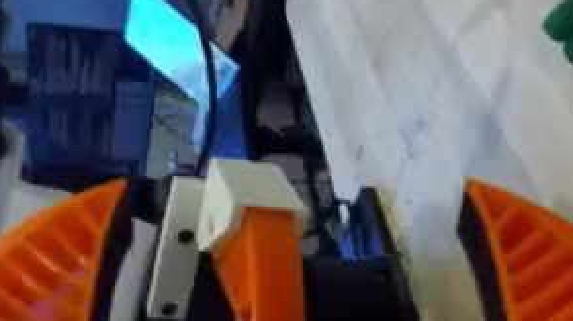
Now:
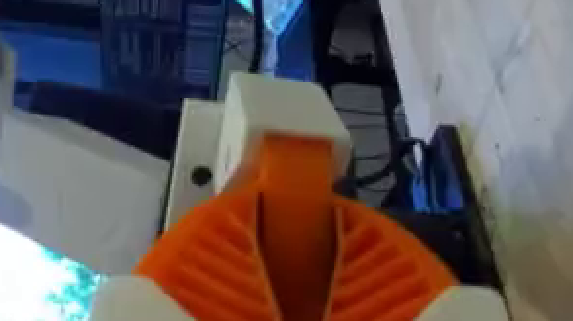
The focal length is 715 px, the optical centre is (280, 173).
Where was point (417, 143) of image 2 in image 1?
[343, 203]
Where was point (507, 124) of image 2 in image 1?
[417, 185]
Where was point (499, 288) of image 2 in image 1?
out of view
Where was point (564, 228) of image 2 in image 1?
[464, 266]
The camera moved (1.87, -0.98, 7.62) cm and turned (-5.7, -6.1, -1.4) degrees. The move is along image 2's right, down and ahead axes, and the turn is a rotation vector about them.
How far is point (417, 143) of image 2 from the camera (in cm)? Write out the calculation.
Match in image 1: (343, 203)
Lens distortion: small
Corrected for the turn = (343, 203) rotated by (5.7, 6.1, 1.4) degrees = (421, 134)
Shift in y = 134 − 143 = -9 px, too small to triangulate
Estimated depth ≈ 55.0 cm
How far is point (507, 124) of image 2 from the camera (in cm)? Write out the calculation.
Match in image 1: (417, 185)
Lens distortion: small
Corrected for the turn = (417, 185) rotated by (5.7, 6.1, 1.4) degrees = (499, 117)
Shift in x = 499 − 507 = -8 px, too small to triangulate
Estimated depth ≈ 43.1 cm
